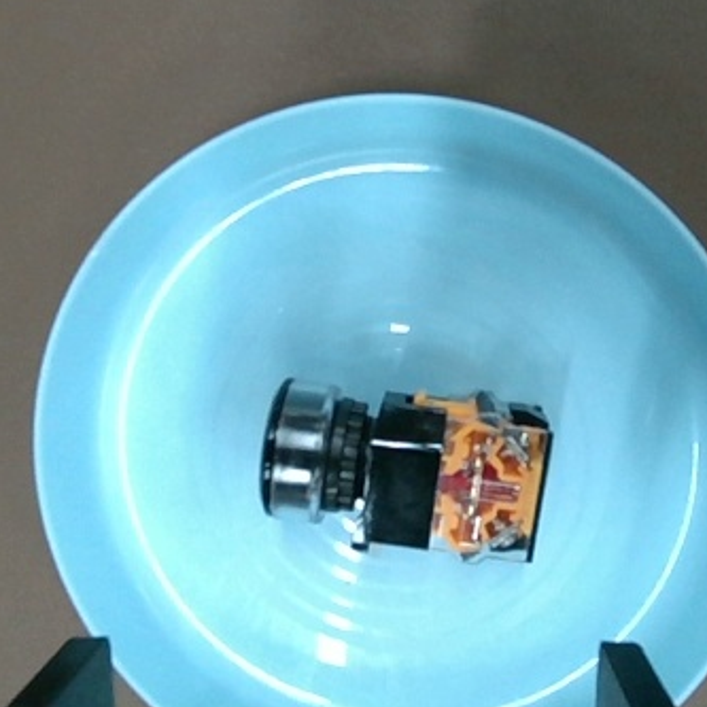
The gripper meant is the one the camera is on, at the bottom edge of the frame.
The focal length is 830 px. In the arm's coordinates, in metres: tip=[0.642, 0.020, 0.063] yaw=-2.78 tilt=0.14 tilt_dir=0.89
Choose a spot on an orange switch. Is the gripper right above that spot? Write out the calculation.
Orange switch: pixel (410, 472)
Going straight down, the gripper lands at: (395, 570)
Gap right in the image ≈ 0.008 m
Gap up in the image ≈ 0.036 m
Image right, in the arm's axes = (cos(yaw), sin(yaw)) = (cos(-2.78), sin(-2.78)) = (-0.935, -0.354)
Image up, in the arm's axes = (-sin(yaw), cos(yaw)) = (0.354, -0.935)
Move = gap right × image right + gap up × image up = 0.008 × (-0.935, -0.354) + 0.036 × (0.354, -0.935) = (0.005, -0.036) m
New position = tip + move = (0.642, 0.020) + (0.005, -0.036) = (0.647, -0.016) m
Length of the move = √(0.005² + (-0.036)²) = 0.036 m
Lined up (within 0.02 m)? 0.036 ≥ 0.02, so no
